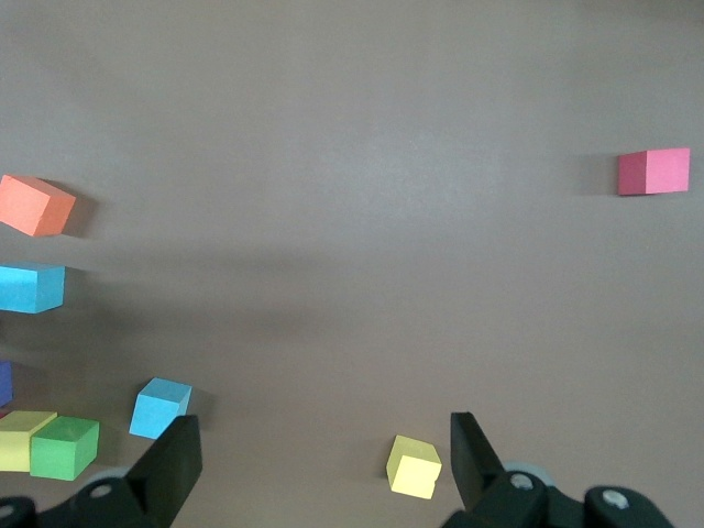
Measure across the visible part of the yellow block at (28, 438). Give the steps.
Actual size ≈ 8.2 cm
Opposite edges: (28, 411), (28, 470)
Size in pixels = 470 - 411 = 59 px
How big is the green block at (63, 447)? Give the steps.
Actual size ≈ 8.5 cm
Opposite edges: (59, 479), (68, 417)
Size in pixels = sqrt((68 - 59)^2 + (479 - 417)^2) = 63 px
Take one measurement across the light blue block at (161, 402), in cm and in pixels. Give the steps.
Actual size ≈ 8.1 cm
Opposite edges: (153, 438), (167, 380)
Size in pixels = sqrt((167 - 153)^2 + (438 - 380)^2) = 60 px
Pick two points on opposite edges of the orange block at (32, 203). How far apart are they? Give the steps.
Actual size ≈ 7.1 cm
Opposite edges: (19, 230), (43, 182)
Size in pixels = sqrt((43 - 19)^2 + (230 - 182)^2) = 54 px
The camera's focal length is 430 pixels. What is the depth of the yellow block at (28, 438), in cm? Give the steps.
Distance from the camera = focal length * actual size / size in pixels = 430 * 8.2 / 59 = 59.8 cm
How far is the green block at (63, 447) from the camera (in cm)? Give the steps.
Distance from the camera = focal length * actual size / size in pixels = 430 * 8.5 / 63 = 58.0 cm
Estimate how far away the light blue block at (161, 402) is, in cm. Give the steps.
Distance from the camera = focal length * actual size / size in pixels = 430 * 8.1 / 60 = 58.0 cm
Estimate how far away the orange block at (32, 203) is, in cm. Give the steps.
Distance from the camera = focal length * actual size / size in pixels = 430 * 7.1 / 54 = 56.5 cm
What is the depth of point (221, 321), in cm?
64.1
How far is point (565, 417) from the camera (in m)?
0.69
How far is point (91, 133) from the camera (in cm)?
59.8
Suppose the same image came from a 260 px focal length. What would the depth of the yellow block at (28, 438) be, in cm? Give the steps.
Distance from the camera = focal length * actual size / size in pixels = 260 * 8.2 / 59 = 36.1 cm
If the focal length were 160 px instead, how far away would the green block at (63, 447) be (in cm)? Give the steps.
Distance from the camera = focal length * actual size / size in pixels = 160 * 8.5 / 63 = 21.6 cm
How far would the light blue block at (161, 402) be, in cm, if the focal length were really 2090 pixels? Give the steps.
Distance from the camera = focal length * actual size / size in pixels = 2090 * 8.1 / 60 = 282.1 cm
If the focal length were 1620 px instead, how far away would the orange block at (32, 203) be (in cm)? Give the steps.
Distance from the camera = focal length * actual size / size in pixels = 1620 * 7.1 / 54 = 213.0 cm
